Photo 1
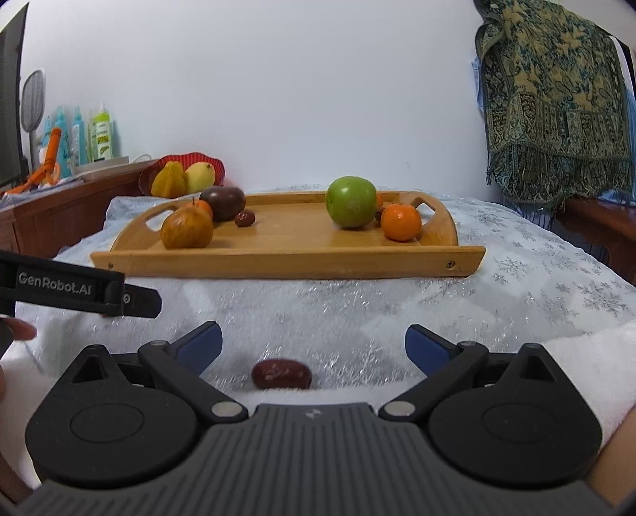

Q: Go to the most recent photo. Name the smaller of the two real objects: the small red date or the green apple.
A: small red date
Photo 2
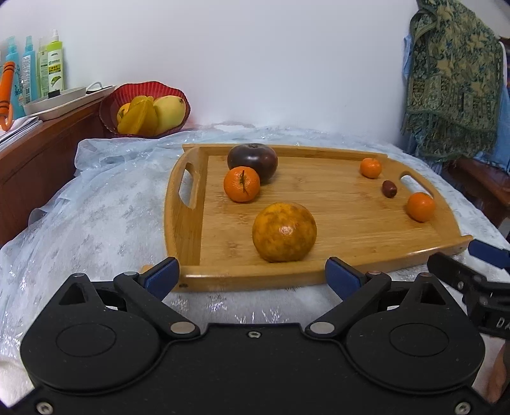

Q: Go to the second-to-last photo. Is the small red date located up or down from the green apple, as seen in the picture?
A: down
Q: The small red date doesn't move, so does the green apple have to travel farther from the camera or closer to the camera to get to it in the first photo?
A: closer
